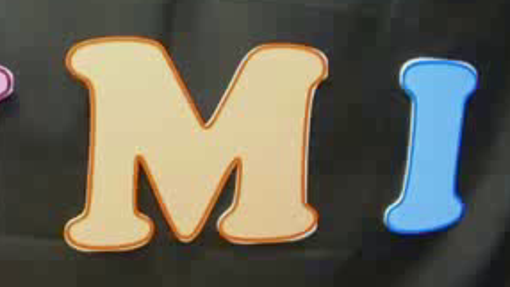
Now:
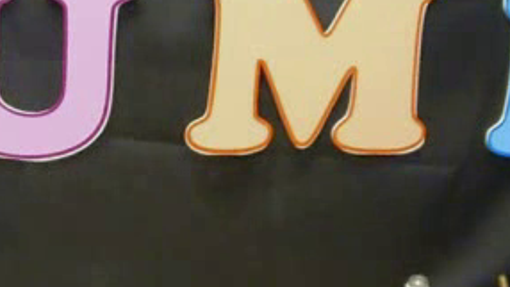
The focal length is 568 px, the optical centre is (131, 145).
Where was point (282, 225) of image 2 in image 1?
out of view
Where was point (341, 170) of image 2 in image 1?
[230, 258]
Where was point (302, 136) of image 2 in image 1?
[186, 229]
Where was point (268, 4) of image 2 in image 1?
[145, 98]
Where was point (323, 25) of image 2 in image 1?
[204, 117]
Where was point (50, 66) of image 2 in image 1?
out of view
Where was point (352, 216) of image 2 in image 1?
out of view
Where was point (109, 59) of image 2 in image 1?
out of view
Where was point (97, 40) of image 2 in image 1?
out of view
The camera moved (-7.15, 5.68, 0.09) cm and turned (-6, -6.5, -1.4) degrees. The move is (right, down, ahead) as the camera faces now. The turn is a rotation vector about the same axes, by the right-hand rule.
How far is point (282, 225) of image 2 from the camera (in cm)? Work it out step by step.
Match in image 1: out of view, so can't triangulate
Depth ≈ 71.1 cm
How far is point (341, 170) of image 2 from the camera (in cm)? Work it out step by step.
Match in image 1: (230, 258)
Lens distortion: too large to triangulate
Depth ≈ 69.9 cm
